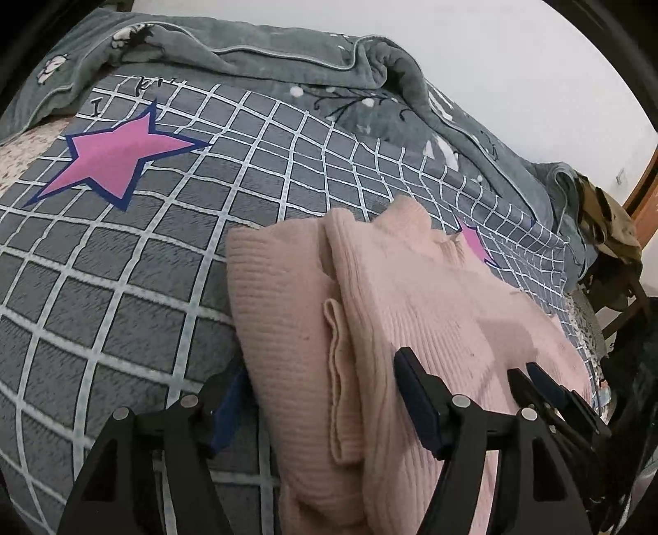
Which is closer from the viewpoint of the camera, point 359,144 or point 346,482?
point 346,482

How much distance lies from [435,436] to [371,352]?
44mm

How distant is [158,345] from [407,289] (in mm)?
137

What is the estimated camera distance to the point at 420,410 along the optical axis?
78 millimetres

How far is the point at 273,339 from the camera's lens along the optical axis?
0.324 ft

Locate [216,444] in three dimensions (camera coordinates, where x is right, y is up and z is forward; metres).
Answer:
(-0.033, -0.048, 0.061)

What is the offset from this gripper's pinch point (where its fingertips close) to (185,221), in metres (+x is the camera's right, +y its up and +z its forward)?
(-0.089, 0.076, 0.010)

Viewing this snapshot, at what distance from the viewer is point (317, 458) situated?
78 millimetres

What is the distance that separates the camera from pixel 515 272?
34.8cm

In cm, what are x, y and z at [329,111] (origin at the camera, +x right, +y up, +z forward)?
(0.7, 25.7, 30.9)

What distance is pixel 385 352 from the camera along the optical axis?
0.334 feet

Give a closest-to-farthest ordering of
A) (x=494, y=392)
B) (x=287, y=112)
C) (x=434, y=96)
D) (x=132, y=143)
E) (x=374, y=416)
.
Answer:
(x=374, y=416) → (x=494, y=392) → (x=132, y=143) → (x=287, y=112) → (x=434, y=96)

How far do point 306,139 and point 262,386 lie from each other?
0.30 m

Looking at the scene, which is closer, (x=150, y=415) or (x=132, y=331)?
(x=150, y=415)

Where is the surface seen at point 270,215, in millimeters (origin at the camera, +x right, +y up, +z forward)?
(-40, 52, 180)

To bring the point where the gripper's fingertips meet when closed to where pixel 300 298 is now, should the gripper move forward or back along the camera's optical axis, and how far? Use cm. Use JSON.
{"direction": "back", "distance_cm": 2.0}

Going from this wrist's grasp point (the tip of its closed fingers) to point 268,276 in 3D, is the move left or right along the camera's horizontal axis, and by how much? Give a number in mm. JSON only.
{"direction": "left", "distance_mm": 26}

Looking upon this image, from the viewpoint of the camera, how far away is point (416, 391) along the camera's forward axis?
8.3cm

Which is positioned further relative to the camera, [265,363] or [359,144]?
[359,144]

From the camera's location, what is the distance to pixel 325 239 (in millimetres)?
146

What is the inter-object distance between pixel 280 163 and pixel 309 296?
17.9 cm

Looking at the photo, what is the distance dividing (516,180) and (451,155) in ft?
0.69

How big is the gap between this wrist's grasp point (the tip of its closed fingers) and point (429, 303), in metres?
0.07

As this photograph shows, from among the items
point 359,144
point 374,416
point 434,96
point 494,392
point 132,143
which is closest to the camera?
point 374,416

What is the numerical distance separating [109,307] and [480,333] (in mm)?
219

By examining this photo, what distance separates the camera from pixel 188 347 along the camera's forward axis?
0.10m

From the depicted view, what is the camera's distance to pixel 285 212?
190mm
